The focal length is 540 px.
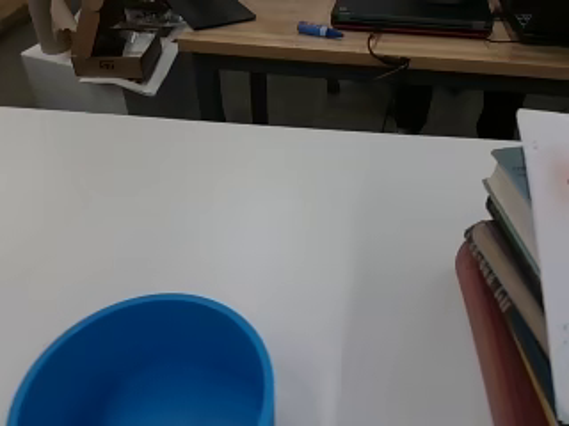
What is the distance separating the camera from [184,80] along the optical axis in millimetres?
1741

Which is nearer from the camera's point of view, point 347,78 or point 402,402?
point 402,402

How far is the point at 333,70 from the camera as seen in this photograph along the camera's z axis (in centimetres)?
122.6

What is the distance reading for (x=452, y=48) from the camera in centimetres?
118.9

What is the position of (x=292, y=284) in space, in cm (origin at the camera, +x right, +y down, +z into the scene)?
(0.5, 7.3, 54.2)

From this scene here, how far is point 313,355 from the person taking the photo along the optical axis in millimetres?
483

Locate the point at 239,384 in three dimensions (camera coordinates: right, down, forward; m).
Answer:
(-0.040, 0.143, 0.451)

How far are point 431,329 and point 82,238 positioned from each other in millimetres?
377

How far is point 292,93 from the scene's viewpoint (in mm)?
2510

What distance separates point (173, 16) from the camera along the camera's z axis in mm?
1719

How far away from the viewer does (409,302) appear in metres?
0.526

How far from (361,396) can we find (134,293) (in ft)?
0.790

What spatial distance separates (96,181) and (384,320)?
1.269 feet

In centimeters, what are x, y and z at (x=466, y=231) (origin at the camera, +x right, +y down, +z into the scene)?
(16.5, 1.7, 49.7)

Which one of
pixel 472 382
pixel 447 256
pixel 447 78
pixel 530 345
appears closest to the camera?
pixel 530 345

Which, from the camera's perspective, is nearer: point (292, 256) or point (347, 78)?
point (292, 256)

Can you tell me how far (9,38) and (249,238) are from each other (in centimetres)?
303.5

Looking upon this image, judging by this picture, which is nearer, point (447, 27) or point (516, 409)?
point (516, 409)

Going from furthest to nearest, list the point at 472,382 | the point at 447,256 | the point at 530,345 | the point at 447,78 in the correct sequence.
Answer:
the point at 447,78
the point at 447,256
the point at 472,382
the point at 530,345

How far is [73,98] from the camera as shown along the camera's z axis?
1665 millimetres

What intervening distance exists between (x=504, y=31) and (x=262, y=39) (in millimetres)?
555

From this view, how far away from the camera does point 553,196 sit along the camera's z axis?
39.6cm

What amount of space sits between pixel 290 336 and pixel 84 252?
24.4cm
